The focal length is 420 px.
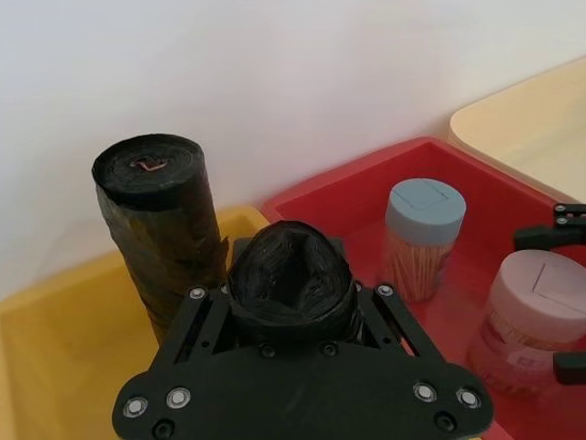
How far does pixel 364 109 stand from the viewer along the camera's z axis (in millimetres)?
343

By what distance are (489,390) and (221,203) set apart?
0.700ft

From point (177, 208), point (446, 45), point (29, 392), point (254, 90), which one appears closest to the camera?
point (177, 208)

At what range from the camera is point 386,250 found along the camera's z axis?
0.988ft

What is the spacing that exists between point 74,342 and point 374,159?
25.7cm

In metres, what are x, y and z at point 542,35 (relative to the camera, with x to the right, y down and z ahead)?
(0.253, -0.187, 0.427)

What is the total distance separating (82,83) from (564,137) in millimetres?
514

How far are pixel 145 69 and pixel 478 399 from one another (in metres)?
0.220

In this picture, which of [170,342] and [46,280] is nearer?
[170,342]

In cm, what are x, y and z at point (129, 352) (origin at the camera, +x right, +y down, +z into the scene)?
(-11.0, 8.9, 28.0)

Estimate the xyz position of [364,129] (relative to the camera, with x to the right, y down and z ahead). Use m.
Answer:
(0.060, -0.076, 0.356)

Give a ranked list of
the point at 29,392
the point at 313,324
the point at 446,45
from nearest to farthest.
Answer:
the point at 313,324 → the point at 29,392 → the point at 446,45

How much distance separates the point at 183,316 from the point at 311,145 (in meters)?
0.221

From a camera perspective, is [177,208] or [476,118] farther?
[476,118]

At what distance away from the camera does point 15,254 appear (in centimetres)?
23.5

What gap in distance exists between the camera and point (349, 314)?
0.435ft

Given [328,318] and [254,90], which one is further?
[254,90]

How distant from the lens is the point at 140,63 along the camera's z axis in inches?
8.92

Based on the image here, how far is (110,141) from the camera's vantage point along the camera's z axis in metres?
0.237

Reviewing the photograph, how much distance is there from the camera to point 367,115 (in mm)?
349

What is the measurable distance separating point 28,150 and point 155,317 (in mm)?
111

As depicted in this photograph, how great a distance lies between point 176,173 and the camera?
0.166 meters

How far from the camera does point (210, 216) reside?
185 mm
